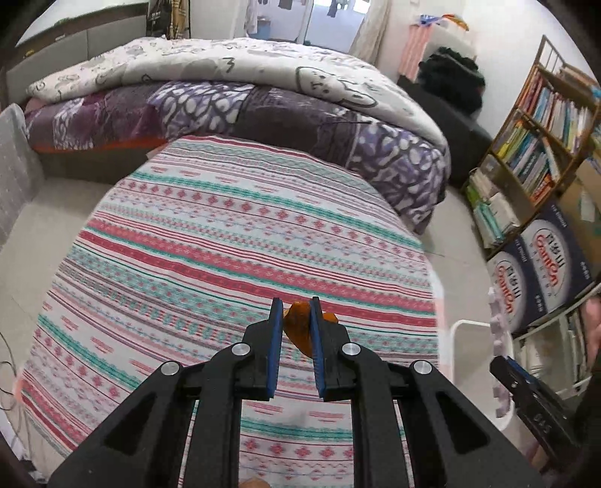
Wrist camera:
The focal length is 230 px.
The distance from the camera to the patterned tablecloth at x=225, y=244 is 30.6 cm.
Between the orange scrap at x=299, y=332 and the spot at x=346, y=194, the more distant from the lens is the spot at x=346, y=194.
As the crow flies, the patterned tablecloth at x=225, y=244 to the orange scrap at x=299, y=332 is 21.7 cm.
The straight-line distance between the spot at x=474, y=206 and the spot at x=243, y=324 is 124.3 cm.
